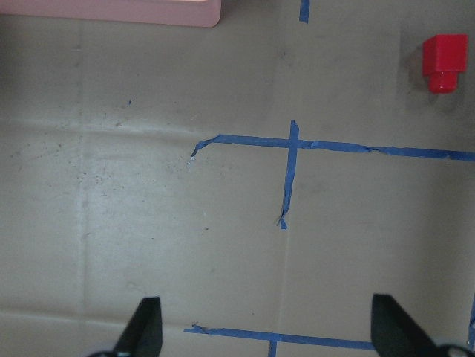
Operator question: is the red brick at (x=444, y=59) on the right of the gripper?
Yes.
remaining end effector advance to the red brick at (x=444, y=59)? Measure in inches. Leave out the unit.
8.3
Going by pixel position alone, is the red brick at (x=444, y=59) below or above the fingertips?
Above.
